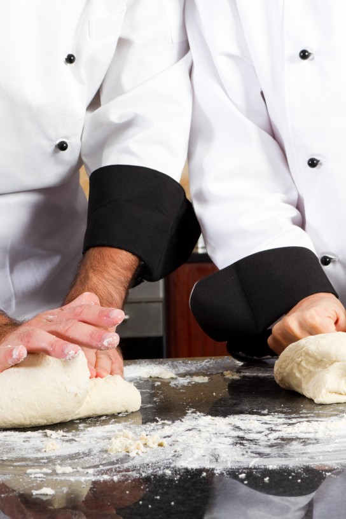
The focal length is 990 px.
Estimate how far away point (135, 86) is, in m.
1.61
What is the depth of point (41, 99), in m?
1.54
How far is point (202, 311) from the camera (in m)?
1.48
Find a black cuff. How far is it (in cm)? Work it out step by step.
Pixel: (256, 292)
Opposite edges: (196, 319), (318, 264)
Size in the image = √((318 - 196)² + (319 - 264)²) = 134 px
Physical size ≈ 19.8 cm
Depth = focal length · physical size / size in the image = 990 · 19.8 / 134 = 146.3 cm
